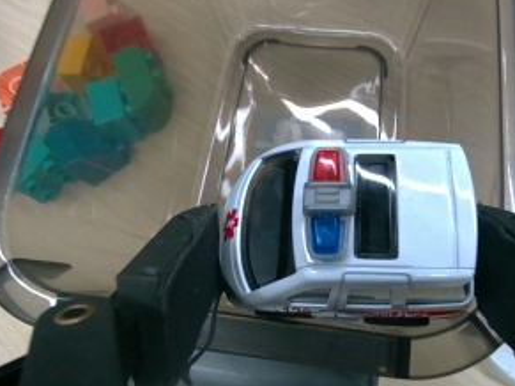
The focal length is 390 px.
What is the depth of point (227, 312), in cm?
9.5
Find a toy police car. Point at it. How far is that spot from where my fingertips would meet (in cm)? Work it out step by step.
Where the fingertips would meet: at (341, 225), depth ≈ 11.2 cm
Toy police car: at (349, 243), depth ≈ 7.8 cm
Ahead = object depth − fingertip depth = 7.8 − 11.2 = -3.4 cm
Right of the fingertips ≈ -0.1 cm
Down from the fingertips ≈ 0.2 cm
Distance = √(ahead² + right² + down²) = √((-3.4)² + (-0.1)² + 0.2²) = 3.4 cm
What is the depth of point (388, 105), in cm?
26.5
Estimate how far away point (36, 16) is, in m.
0.30
